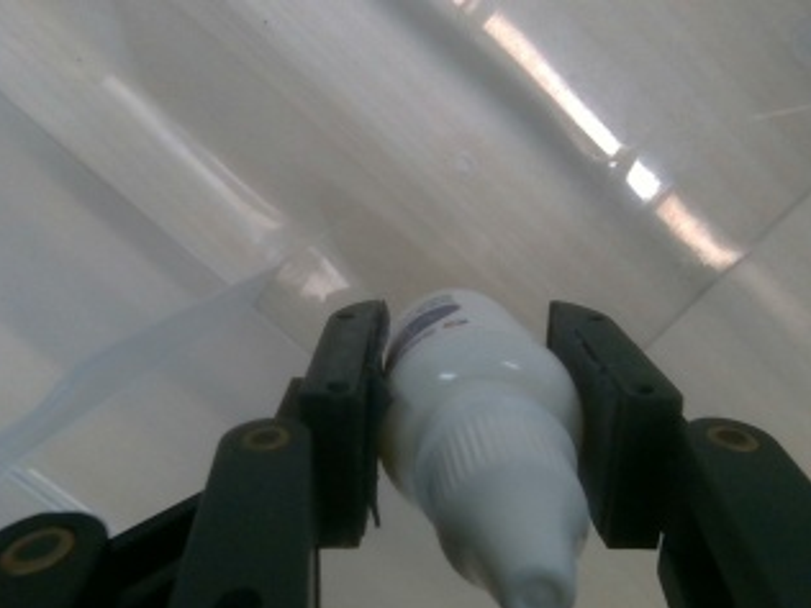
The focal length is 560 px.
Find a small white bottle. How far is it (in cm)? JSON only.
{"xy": [478, 445], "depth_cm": 7.0}
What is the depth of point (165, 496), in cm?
18.1
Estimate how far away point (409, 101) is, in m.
0.148
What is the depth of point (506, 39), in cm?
14.3
